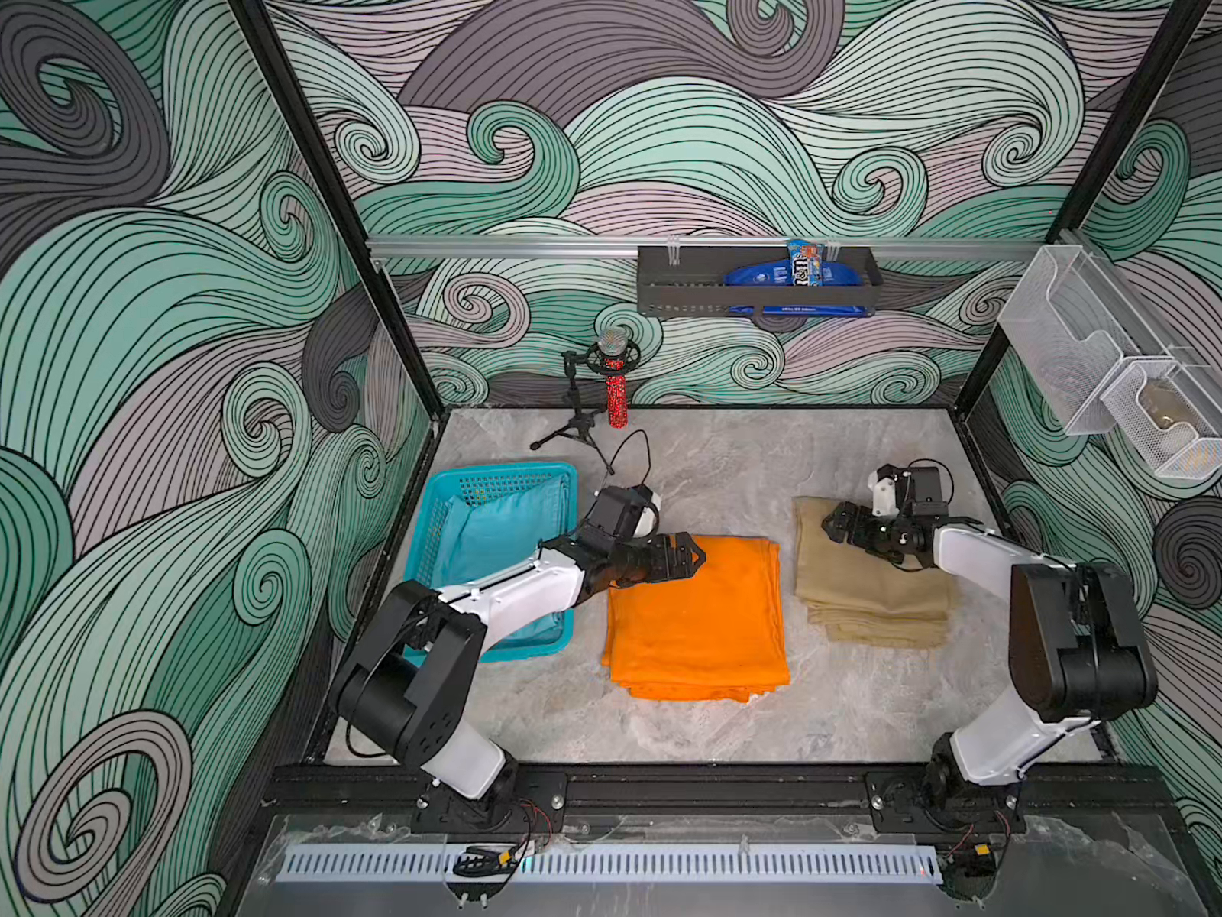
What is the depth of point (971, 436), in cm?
125.1
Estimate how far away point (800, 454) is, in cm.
115.6
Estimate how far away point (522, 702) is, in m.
0.838
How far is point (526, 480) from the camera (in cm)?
102.0
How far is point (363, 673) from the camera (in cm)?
46.2
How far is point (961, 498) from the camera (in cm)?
108.7
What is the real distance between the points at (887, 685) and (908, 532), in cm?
28.0
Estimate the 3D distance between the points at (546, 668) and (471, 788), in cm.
26.7
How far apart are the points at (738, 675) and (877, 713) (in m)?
0.215
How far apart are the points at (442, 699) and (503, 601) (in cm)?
10.1
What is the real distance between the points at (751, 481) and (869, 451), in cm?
26.2
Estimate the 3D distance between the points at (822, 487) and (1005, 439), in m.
0.394
